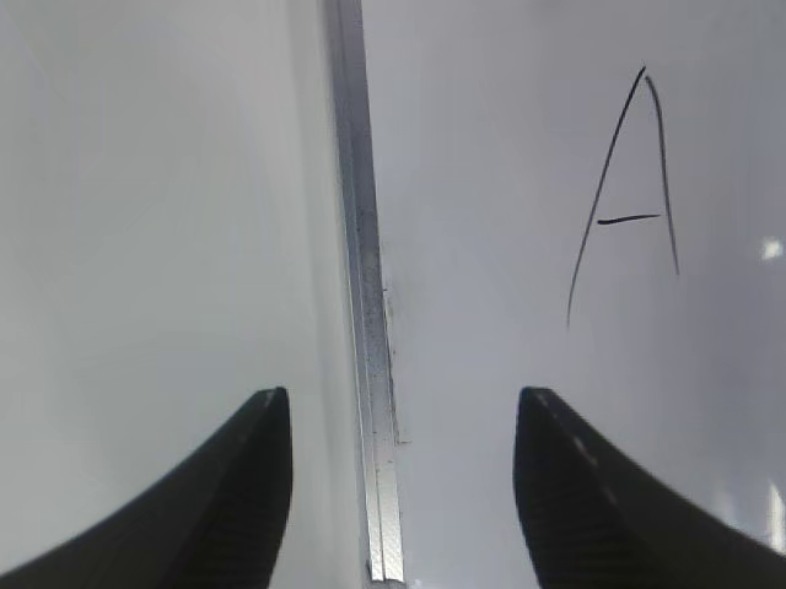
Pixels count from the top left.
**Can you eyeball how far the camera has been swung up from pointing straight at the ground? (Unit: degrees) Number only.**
12

